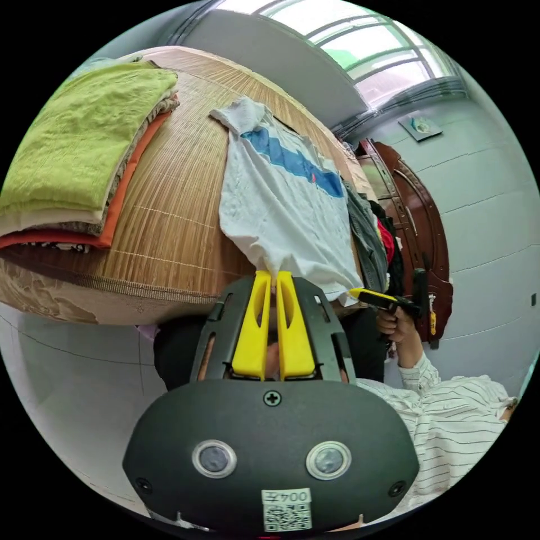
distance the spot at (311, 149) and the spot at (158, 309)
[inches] 35.7
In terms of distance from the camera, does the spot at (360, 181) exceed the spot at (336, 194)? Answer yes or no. yes
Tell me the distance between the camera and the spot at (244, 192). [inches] 12.7
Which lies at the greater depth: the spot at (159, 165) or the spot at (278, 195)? spot at (278, 195)
